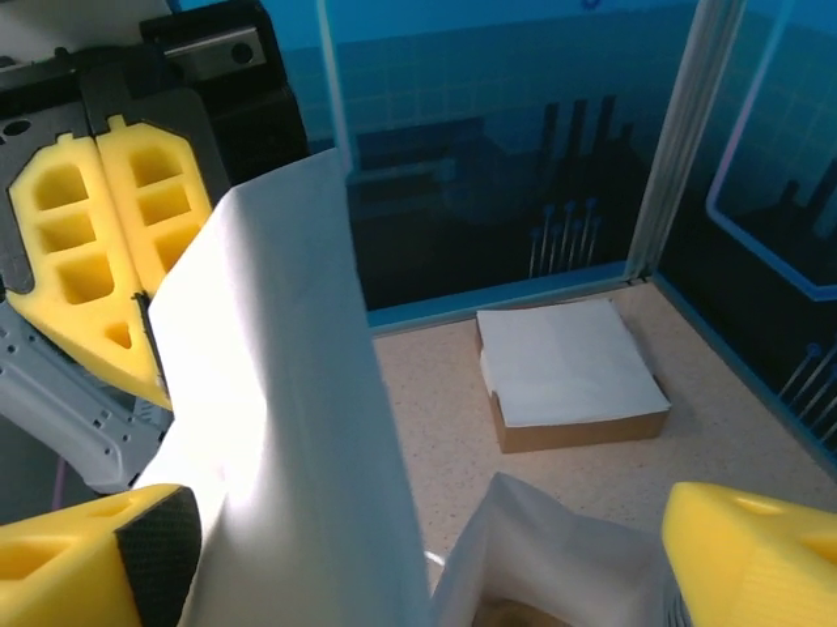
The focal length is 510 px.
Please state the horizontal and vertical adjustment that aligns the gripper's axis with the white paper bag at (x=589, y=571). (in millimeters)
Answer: The gripper should go 117 millimeters to the right and 246 millimeters down.
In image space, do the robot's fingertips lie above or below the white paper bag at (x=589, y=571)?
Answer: In the photo, the robot's fingertips are above the white paper bag at (x=589, y=571).
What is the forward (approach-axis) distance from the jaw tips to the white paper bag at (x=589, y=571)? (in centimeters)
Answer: That'd be 17.5 centimeters.
